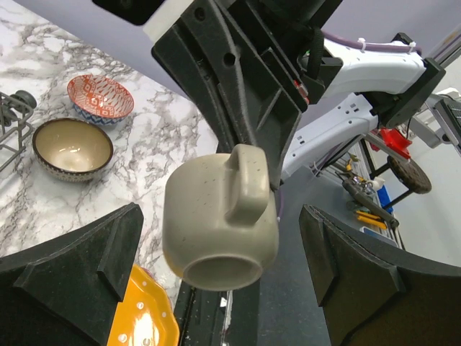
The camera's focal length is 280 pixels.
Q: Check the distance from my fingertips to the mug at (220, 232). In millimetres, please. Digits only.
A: 25
